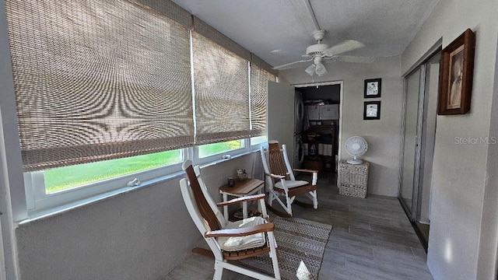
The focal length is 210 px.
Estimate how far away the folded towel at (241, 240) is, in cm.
160.4
